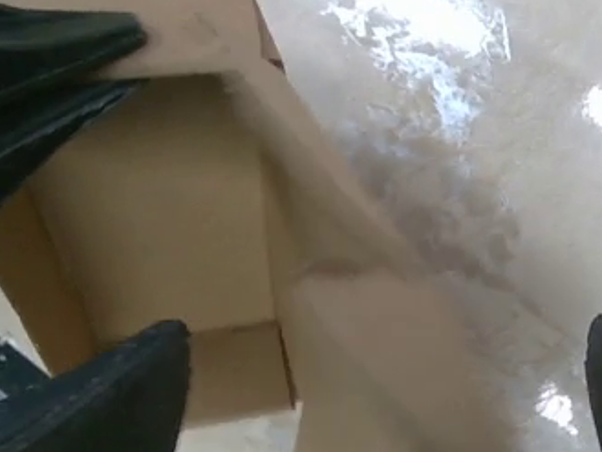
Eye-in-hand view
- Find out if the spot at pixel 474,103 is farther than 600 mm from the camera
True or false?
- False
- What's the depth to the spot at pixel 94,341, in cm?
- 33.1 cm
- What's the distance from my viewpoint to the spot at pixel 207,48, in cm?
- 21.0 cm
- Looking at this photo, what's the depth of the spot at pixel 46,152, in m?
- 0.184 m
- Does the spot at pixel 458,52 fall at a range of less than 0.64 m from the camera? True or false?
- True
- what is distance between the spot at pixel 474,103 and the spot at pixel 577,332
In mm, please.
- 113 mm
